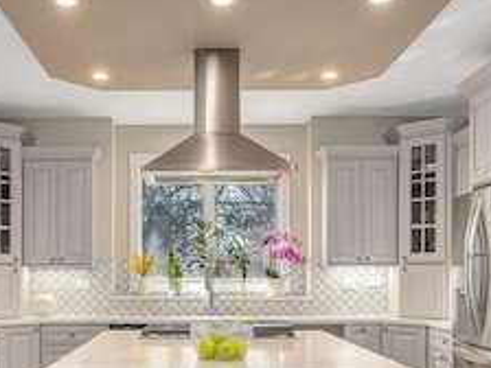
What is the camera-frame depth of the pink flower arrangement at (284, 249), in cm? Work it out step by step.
Edges: (261, 243), (305, 254)
Physical span across the line of sight ≈ 25.3 cm
Span in the image = √((305 - 261)² + (254 - 243)²) = 45 px
Focal length ≈ 790 px
Depth = focal length × physical span / span in the image = 790 × 25.3 / 45 = 444.2 cm
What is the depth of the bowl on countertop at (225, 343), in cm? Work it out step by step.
Edges: (190, 333), (252, 335)
Physical span across the line of sight ≈ 25.7 cm
Span in the image = √((252 - 190)² + (335 - 333)²) = 62 px
Depth = focal length × physical span / span in the image = 790 × 25.7 / 62 = 327.5 cm
